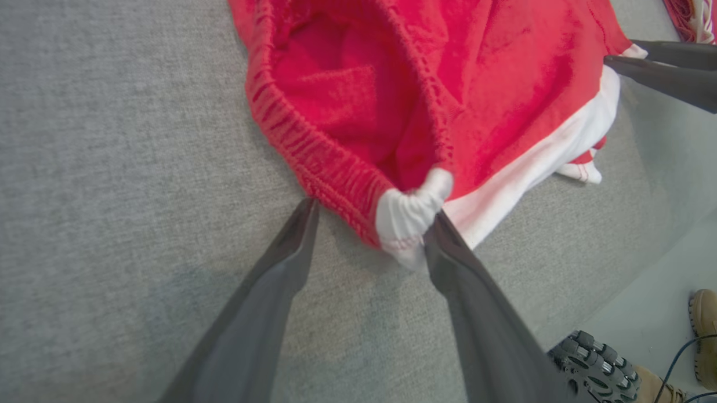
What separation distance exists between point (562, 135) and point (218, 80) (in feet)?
0.469

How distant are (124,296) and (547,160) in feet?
0.532

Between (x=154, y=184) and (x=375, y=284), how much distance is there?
0.089m

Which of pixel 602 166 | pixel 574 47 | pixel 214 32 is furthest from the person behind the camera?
pixel 602 166

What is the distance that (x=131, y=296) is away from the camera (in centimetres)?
8.8

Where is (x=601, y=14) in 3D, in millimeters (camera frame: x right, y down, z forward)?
(188, -144, 196)

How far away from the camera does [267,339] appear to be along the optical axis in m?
0.065

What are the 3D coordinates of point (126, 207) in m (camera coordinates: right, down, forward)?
(-0.074, 0.002, 0.089)

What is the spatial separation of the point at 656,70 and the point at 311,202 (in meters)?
0.258

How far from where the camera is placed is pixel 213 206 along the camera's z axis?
9.8cm

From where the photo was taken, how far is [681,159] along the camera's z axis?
0.241 metres

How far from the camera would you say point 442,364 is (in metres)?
0.131

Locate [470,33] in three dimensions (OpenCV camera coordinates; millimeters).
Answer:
(45, -67, 107)

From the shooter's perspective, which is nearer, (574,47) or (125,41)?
(125,41)

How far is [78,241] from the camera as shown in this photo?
0.275 ft

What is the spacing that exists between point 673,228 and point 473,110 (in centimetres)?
26.5

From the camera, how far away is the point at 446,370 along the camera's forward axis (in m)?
0.131

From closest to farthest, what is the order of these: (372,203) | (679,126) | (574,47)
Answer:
1. (372,203)
2. (574,47)
3. (679,126)

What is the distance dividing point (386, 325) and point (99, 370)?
0.321 feet

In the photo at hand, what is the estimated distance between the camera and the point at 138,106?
9.3cm

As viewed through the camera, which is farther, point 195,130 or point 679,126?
point 679,126

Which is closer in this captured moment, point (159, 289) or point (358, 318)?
point (159, 289)

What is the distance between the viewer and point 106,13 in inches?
3.68
